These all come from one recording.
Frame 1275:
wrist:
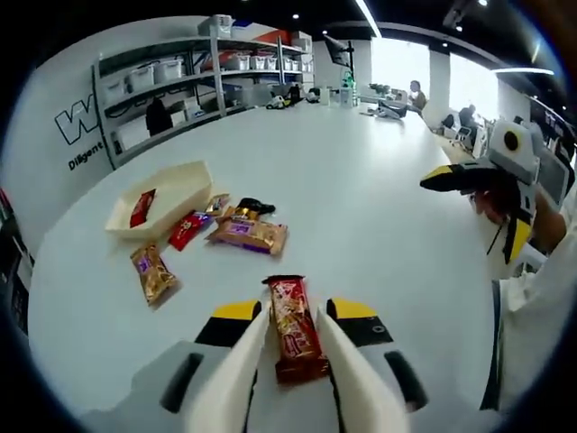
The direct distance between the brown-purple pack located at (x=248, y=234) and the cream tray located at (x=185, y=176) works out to 230 mm.
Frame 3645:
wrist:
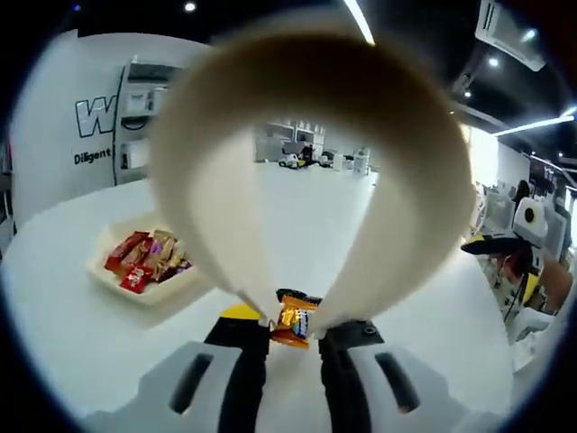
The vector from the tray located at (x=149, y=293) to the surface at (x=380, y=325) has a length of 224 mm.
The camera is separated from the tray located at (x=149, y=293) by 126 mm.
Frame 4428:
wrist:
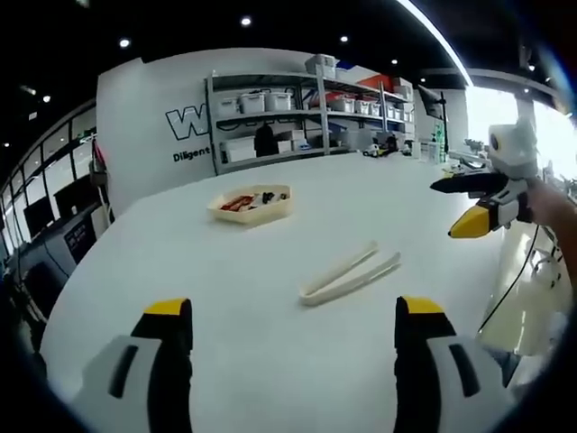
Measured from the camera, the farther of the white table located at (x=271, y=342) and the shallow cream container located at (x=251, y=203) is the shallow cream container.
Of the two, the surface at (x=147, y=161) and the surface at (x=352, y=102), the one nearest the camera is the surface at (x=147, y=161).
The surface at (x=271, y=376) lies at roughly 115 mm from the camera.
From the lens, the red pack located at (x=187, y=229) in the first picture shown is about 201 mm away.
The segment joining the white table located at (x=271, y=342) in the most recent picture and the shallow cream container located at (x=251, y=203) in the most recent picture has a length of 340 mm.
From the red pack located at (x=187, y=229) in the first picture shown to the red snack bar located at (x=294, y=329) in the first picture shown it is 166 mm.
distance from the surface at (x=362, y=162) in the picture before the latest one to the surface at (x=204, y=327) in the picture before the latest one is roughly 1159 mm
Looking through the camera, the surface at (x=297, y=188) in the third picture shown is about 596 mm away.
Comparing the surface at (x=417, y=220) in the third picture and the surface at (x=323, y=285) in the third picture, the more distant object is the surface at (x=417, y=220) in the third picture.
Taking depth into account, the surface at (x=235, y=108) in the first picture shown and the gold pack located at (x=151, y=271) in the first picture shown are 2522 mm apart.
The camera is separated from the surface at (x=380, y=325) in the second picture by 154 mm.
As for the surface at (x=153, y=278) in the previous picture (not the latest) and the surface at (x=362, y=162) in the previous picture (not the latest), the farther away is the surface at (x=362, y=162) in the previous picture (not the latest).
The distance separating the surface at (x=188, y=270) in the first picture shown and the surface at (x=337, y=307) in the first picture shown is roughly 151 mm.
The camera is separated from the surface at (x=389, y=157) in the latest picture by 1127 mm.
